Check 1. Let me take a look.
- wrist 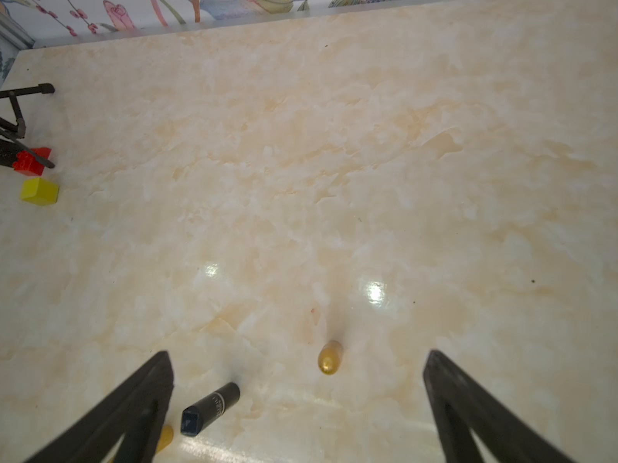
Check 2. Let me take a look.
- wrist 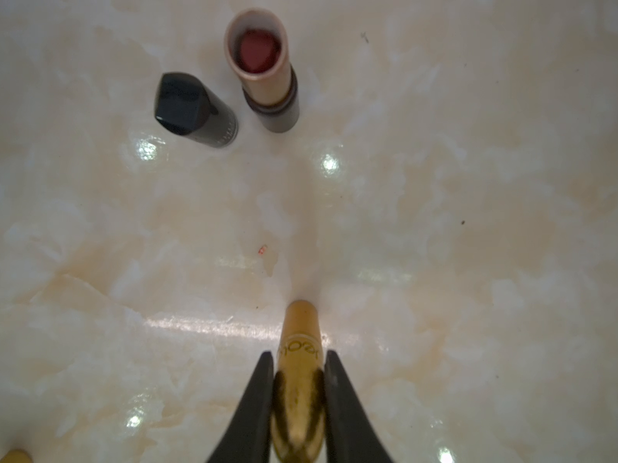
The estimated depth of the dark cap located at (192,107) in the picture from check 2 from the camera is 87 millimeters.
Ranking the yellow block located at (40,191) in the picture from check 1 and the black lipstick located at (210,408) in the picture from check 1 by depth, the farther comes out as the yellow block.
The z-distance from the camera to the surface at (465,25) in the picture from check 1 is 350 millimeters.
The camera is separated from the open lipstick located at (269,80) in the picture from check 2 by 69 millimeters.
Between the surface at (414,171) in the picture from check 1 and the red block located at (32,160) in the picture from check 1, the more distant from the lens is the red block located at (32,160) in the picture from check 1.
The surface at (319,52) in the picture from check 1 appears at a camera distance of 380 millimeters.
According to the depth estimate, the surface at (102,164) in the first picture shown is 392 millimeters from the camera.
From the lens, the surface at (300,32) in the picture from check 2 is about 120 millimeters away.
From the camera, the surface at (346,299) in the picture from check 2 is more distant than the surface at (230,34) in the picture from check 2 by 76 millimeters.
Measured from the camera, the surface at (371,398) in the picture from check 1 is 259 millimeters away.
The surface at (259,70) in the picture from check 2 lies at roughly 69 millimeters from the camera.
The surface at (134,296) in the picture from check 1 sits 326 millimeters from the camera.
